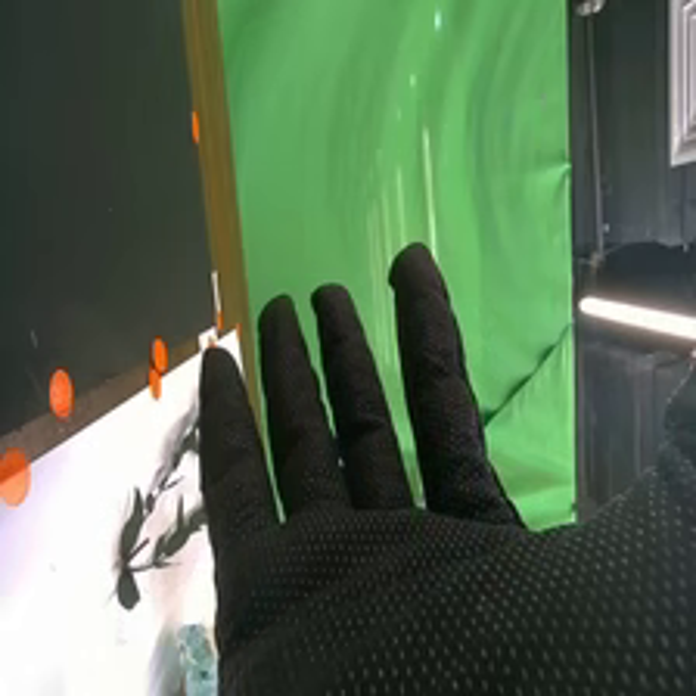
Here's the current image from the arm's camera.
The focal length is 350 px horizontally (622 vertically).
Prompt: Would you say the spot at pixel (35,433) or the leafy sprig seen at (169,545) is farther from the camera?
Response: the leafy sprig seen at (169,545)

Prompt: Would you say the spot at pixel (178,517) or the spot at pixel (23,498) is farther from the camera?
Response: the spot at pixel (178,517)

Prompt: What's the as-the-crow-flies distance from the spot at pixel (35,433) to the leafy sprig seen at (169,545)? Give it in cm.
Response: about 10.8cm

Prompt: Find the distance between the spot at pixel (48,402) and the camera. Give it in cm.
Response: about 16.6cm

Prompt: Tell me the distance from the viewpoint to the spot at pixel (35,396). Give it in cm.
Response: about 16.0cm

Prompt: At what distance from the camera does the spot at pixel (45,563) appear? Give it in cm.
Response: about 15.8cm

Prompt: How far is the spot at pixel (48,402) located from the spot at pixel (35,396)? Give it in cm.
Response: about 0.6cm

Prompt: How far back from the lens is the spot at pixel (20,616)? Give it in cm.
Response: about 14.6cm

